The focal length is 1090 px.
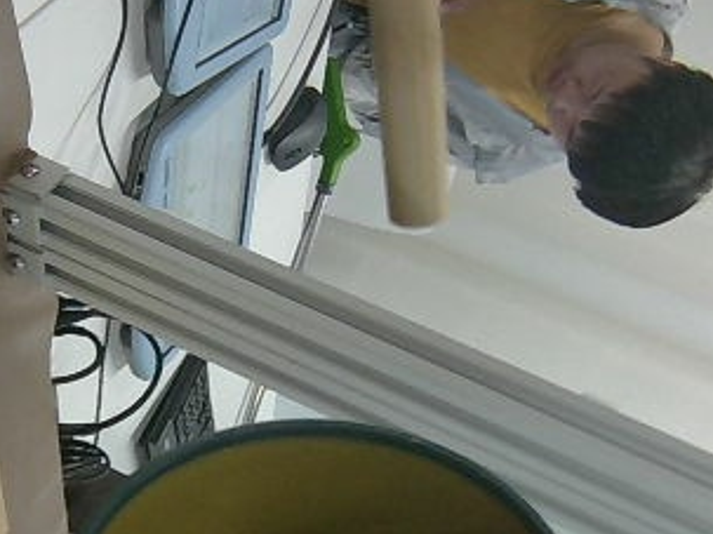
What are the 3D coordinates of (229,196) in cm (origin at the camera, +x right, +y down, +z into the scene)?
(-12.9, -7.1, 111.9)

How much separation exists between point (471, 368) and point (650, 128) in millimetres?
1015

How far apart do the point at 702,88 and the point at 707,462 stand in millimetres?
1046

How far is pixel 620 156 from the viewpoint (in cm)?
146.7

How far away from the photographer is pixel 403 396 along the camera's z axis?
0.520 m

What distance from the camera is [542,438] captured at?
0.497 meters

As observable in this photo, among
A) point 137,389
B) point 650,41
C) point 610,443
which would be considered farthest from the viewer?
point 650,41

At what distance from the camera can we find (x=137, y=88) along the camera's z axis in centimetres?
89.6

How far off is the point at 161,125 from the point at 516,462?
51.4 centimetres

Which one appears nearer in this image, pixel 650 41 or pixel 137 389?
pixel 137 389

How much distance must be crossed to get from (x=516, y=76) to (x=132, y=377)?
2.660 ft

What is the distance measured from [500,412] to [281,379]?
0.372 ft

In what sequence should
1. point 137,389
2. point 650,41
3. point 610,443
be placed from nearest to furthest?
point 610,443 → point 137,389 → point 650,41

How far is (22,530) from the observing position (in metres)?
0.755

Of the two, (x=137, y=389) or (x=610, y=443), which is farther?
(x=137, y=389)

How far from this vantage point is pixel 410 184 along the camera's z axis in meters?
0.169

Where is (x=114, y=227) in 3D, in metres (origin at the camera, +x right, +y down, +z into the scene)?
(-0.120, -0.020, 0.540)

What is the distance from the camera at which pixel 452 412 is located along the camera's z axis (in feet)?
1.677

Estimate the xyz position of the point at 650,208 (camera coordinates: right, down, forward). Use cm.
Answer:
(38.5, -7.4, 149.8)

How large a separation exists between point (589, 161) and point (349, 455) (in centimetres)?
134.9

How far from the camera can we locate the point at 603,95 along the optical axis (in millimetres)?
1502

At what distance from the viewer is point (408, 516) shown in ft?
0.641
